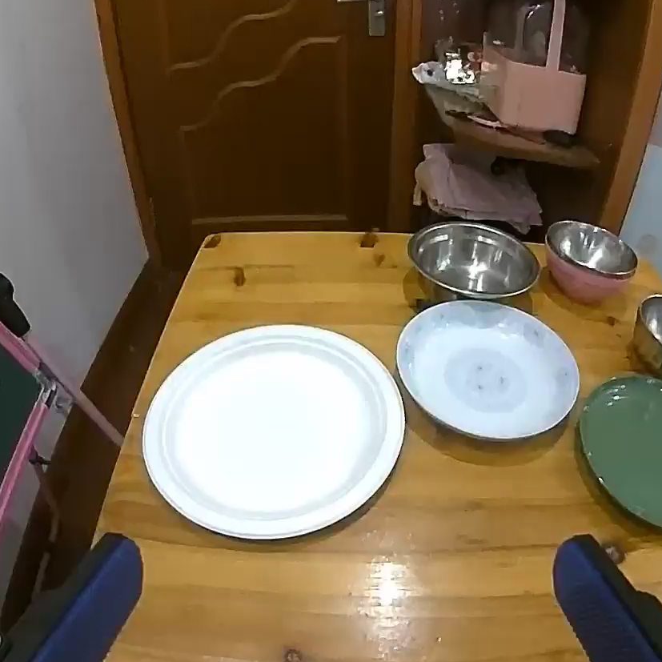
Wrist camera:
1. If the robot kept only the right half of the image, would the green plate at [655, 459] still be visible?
yes
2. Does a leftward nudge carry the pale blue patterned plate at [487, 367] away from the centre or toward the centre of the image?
toward the centre
